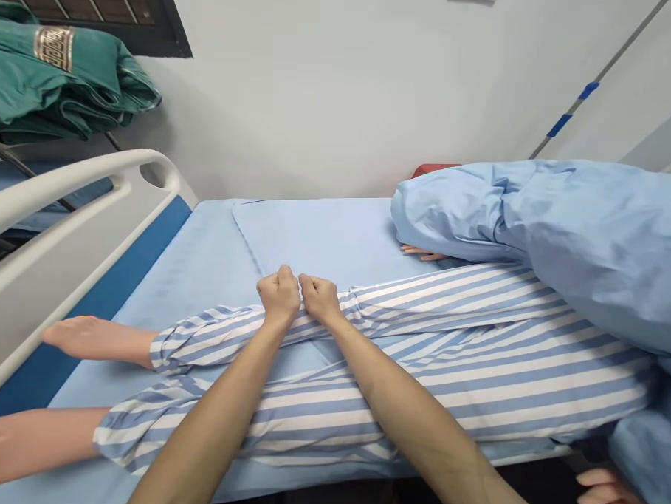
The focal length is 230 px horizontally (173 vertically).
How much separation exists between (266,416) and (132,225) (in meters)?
0.57

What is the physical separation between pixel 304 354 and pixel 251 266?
0.30 m

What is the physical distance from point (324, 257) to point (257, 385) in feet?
1.35

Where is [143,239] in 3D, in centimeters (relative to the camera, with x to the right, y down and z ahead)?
(-47.3, -4.2, 57.1)

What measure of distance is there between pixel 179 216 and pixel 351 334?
722mm

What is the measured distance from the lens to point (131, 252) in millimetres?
528

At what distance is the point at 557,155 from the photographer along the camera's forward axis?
45.53 inches

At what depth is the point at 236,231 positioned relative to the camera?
0.71m

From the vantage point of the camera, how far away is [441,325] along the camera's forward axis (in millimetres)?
450

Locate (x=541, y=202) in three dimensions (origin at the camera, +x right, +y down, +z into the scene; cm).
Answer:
(34.1, -10.9, 37.9)

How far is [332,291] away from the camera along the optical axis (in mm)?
384

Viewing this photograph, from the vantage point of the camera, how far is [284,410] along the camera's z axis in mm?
291

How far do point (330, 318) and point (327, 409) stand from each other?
0.483 ft

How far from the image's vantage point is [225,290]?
529mm

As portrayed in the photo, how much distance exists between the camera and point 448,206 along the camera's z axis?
494mm

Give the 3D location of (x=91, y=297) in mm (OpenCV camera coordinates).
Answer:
(-452, 111, 428)

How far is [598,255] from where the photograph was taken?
304 millimetres

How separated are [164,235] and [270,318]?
55.5cm
